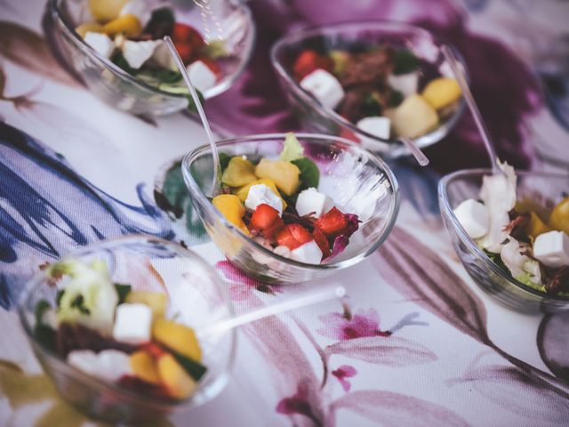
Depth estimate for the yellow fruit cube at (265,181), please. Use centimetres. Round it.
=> 43 cm
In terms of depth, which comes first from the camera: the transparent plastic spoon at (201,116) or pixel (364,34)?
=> the transparent plastic spoon at (201,116)
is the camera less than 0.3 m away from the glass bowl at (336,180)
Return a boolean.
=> false
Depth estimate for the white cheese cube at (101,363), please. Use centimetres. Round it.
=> 34 cm
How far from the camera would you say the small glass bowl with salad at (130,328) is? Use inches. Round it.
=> 14 in
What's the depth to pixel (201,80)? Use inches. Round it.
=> 19 in
